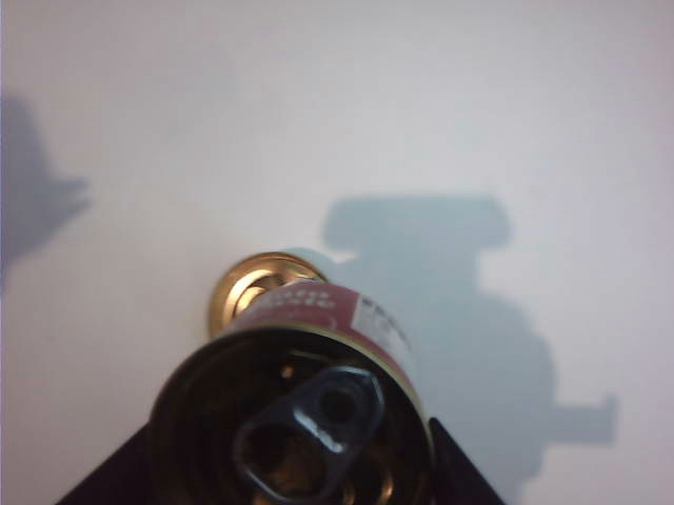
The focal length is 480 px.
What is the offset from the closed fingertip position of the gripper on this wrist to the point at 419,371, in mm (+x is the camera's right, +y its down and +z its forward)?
(44, 18, 124)

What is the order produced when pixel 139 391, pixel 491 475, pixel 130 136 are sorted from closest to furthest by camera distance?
pixel 491 475 → pixel 139 391 → pixel 130 136

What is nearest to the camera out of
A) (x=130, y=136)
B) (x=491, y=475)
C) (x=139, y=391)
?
(x=491, y=475)

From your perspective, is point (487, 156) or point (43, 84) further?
point (43, 84)

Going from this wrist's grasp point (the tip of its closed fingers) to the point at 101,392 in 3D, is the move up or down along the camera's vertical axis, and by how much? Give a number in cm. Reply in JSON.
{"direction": "down", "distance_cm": 3.2}

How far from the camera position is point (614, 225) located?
22.2 centimetres

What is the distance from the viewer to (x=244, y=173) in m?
0.243

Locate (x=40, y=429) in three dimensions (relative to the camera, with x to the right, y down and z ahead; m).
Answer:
(-0.147, 0.087, 0.233)

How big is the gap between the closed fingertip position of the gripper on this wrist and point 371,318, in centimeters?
2.9

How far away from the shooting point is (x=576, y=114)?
0.231 m

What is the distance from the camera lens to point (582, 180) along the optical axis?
8.91 inches

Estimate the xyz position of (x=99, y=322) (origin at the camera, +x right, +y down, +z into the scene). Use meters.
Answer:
(-0.121, 0.035, 0.239)

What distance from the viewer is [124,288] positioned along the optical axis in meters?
0.240

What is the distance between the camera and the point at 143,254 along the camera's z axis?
24.2cm

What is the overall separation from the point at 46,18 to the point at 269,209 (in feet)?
0.570

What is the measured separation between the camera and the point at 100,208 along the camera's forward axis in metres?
0.248

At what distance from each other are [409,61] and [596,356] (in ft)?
0.545

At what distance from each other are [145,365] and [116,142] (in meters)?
0.117

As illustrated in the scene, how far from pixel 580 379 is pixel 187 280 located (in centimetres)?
18.9

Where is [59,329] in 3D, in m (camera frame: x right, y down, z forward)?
(-0.141, 0.039, 0.240)

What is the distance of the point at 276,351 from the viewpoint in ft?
0.291

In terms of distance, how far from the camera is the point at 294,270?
19.5 centimetres

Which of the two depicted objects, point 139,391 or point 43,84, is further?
point 43,84

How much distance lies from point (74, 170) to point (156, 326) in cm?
9.5

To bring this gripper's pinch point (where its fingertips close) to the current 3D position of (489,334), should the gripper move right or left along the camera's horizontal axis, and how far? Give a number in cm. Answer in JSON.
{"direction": "right", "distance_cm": 7.6}

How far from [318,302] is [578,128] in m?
0.187

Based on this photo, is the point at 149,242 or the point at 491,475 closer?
the point at 491,475
